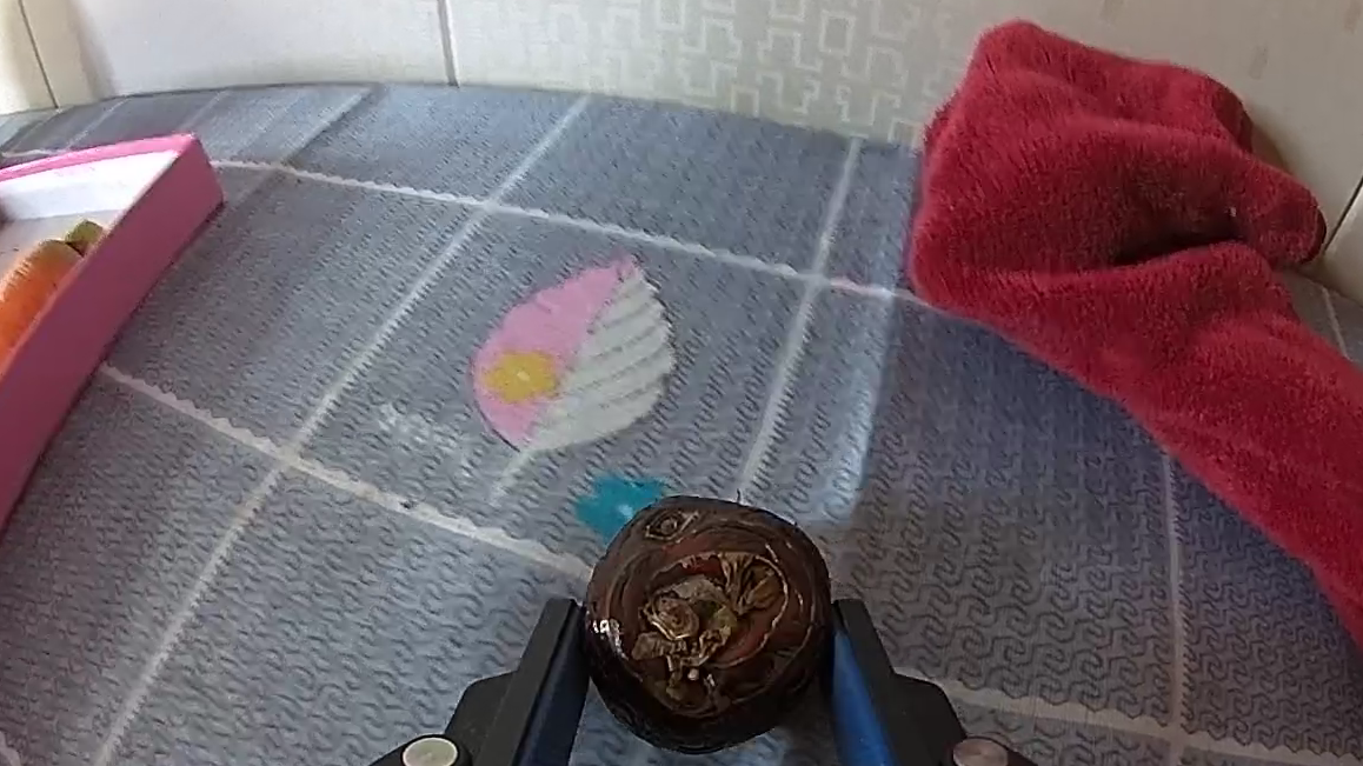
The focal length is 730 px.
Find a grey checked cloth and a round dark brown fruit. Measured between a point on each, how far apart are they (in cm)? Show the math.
Grey checked cloth: pixel (263, 557), depth ≈ 13.6 cm
Round dark brown fruit: pixel (707, 599), depth ≈ 10.8 cm
Difference in the image plane ≈ 9.7 cm
Depth difference = 13.6 - 10.8 = 2.8 cm
Total distance = √(difference in the image plane² + depth difference²) = √(9.7² + 2.8²) = 10.1 cm
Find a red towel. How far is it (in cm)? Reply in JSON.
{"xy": [1094, 211], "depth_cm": 14.6}
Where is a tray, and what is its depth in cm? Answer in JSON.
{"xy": [152, 195], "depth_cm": 18.0}
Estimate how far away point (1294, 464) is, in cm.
12.4
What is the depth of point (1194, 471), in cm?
15.3
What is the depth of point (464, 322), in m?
0.18
